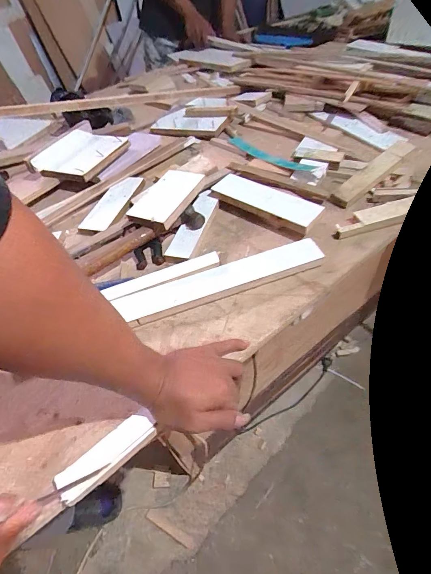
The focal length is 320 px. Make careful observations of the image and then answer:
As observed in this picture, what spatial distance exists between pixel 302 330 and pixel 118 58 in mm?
2366

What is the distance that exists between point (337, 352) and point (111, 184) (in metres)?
0.933

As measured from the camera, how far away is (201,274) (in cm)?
49.8

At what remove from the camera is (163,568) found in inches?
33.06

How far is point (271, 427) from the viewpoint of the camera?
104.9 cm

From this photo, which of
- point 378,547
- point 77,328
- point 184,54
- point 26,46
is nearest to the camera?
point 77,328

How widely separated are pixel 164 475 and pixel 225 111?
1.063 meters

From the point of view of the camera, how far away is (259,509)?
2.978 feet

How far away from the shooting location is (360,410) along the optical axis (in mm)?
1018

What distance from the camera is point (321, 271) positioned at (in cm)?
50.0

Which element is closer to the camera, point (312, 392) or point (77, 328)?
point (77, 328)

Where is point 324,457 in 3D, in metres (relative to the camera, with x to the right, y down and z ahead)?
(0.331, 0.516, 0.959)

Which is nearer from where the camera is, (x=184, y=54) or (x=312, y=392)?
(x=312, y=392)

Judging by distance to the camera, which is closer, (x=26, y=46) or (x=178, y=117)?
(x=178, y=117)

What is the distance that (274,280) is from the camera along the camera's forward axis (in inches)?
19.40

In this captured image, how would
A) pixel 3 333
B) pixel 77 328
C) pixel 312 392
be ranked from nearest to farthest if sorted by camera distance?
1. pixel 3 333
2. pixel 77 328
3. pixel 312 392

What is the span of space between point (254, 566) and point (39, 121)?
1398mm

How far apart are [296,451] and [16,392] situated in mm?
852

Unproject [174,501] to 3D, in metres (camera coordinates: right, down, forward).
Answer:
(-0.121, 0.635, 0.939)

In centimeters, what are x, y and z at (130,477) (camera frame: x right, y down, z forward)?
(-26.6, 59.5, 98.9)

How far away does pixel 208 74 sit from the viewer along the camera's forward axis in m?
1.064

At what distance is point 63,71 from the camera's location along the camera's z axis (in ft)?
6.899

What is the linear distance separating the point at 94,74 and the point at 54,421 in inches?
105.70
